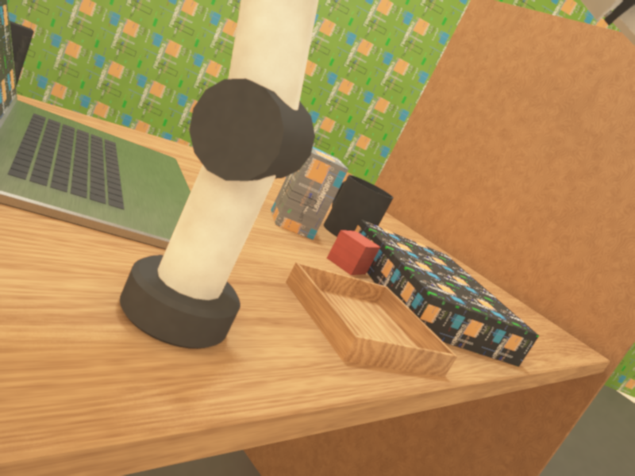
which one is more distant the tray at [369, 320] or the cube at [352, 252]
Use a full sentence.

Of the tray at [369, 320] and the cube at [352, 252], the more remote from the camera is the cube.

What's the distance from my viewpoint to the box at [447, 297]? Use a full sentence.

The depth of the box at [447, 297] is 26.7 inches.

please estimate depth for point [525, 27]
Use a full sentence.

In this image, the depth of point [525, 27] is roughly 49.6 inches.

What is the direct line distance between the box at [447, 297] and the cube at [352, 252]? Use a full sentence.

As the crow flies, the box at [447, 297] to the cube at [352, 252] is 6.1 inches.

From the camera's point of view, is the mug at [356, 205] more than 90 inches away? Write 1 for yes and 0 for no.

0

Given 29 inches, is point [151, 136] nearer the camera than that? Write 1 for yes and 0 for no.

0

